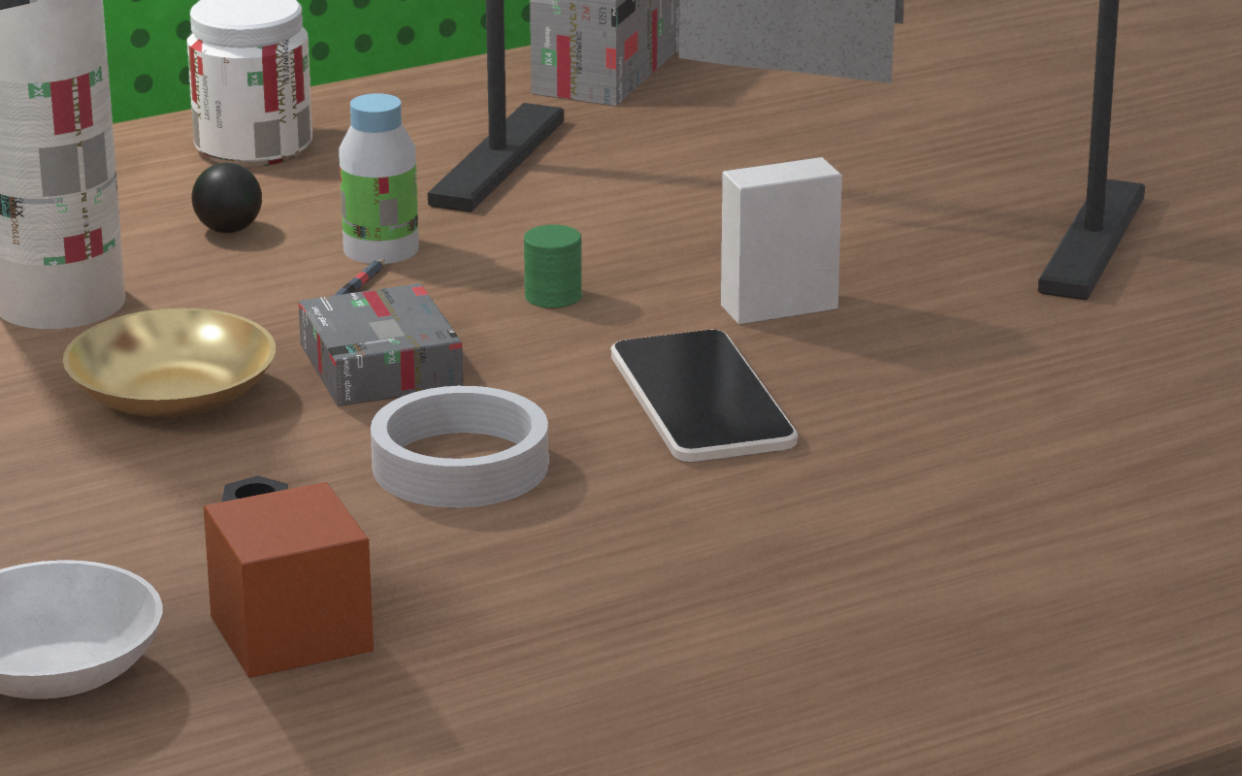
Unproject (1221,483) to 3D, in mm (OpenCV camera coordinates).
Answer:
(312, 50, 1679)

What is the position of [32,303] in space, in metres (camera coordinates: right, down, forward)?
(-0.336, -0.048, 1.845)

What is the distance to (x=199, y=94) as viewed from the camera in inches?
80.89

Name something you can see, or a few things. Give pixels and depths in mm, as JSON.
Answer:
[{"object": "cylinder", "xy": [552, 266], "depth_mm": 1862}, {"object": "box", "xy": [780, 240], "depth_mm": 1838}]

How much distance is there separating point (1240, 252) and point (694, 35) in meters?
0.355

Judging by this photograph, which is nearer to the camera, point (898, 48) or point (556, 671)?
point (556, 671)

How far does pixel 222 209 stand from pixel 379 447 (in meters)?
0.332

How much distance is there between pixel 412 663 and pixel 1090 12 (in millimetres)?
999

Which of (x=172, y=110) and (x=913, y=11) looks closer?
(x=913, y=11)

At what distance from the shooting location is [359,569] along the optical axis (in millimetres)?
1507

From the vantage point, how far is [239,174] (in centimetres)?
195.4

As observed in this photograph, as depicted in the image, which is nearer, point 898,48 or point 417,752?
point 417,752

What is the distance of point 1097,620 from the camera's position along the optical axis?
61.19 inches

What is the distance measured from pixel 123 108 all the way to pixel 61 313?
2.304 ft

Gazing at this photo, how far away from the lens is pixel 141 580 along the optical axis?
5.028ft

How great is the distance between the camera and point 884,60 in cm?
193.6

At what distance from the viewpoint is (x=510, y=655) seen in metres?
1.526

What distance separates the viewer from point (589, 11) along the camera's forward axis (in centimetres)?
213.7
